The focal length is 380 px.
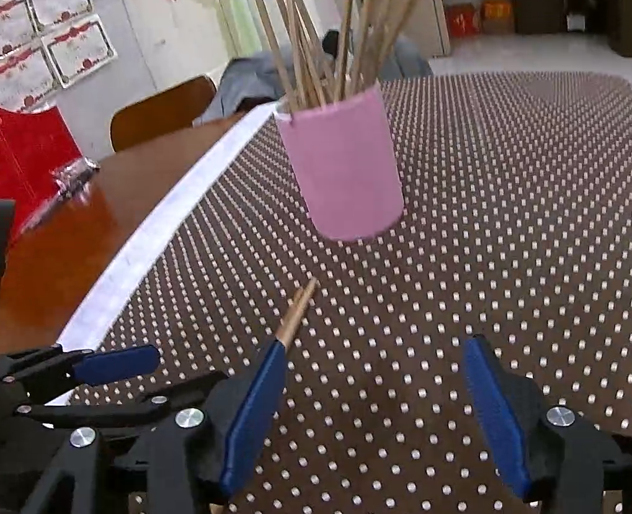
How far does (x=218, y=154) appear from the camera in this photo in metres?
0.528

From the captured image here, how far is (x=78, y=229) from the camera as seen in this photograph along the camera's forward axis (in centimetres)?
52.9

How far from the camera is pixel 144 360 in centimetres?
21.1

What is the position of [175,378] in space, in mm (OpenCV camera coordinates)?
(-99, 83, 244)

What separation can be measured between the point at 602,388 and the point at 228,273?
27.8cm

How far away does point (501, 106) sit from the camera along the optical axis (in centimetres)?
38.9

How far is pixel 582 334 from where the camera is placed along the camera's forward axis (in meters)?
0.172

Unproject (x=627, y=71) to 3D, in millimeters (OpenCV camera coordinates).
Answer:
(2326, -1448, 1942)

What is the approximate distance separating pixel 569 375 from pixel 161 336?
0.916ft

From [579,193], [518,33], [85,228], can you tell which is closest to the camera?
[579,193]

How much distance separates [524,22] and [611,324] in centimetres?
416.2

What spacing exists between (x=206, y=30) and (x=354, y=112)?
1905 millimetres

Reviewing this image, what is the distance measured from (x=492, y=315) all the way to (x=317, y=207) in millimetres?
149

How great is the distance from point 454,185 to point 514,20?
4.084 meters

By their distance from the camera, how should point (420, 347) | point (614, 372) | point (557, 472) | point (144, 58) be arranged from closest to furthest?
point (557, 472) < point (614, 372) < point (420, 347) < point (144, 58)

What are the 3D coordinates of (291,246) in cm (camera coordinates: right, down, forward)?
(-2.0, -0.9, 31.5)

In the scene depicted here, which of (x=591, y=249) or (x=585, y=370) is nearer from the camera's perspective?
(x=585, y=370)

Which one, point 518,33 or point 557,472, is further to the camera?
point 518,33

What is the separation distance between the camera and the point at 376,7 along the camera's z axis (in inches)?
7.60

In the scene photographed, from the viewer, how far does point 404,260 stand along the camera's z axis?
0.261m

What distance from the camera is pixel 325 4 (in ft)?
6.376

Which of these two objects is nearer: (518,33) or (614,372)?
(614,372)

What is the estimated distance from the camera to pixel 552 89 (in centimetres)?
39.2
